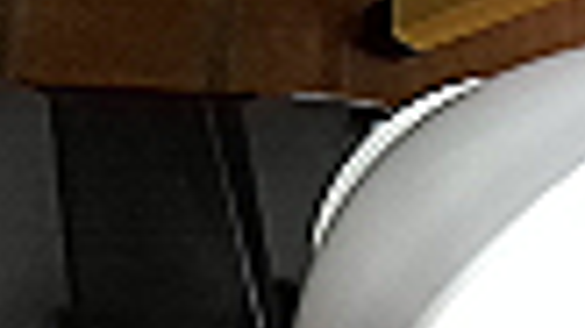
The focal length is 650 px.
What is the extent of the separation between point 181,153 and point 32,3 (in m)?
0.357

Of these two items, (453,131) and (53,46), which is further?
(53,46)

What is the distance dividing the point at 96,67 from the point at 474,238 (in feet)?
2.565

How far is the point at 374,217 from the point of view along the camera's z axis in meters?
0.132

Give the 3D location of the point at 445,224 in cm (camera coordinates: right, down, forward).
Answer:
(2.6, 1.0, 11.5)

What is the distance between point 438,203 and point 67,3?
78.1cm

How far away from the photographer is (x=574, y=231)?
164 millimetres

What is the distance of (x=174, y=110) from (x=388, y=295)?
49.3 centimetres

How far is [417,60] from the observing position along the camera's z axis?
118.7cm

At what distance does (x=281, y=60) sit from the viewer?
3.330 feet

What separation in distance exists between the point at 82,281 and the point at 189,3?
543 mm

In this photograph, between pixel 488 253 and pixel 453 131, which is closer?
pixel 488 253

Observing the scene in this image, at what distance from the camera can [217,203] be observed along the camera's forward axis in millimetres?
591

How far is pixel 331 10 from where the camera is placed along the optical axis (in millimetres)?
1081

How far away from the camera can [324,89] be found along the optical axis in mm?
1055

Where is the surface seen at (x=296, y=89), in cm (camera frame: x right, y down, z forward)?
(0.3, -11.7, 101.9)

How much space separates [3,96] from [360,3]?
75.6 centimetres

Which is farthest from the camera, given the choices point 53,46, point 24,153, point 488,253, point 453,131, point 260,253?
point 53,46

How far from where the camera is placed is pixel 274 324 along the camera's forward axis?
60.1cm

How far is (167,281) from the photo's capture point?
54.2 cm

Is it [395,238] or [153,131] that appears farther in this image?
[153,131]

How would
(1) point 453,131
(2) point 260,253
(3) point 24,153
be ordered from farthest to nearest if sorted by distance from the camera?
(2) point 260,253
(3) point 24,153
(1) point 453,131

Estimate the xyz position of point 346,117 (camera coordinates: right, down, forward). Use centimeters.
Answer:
(5.4, -4.9, 69.3)
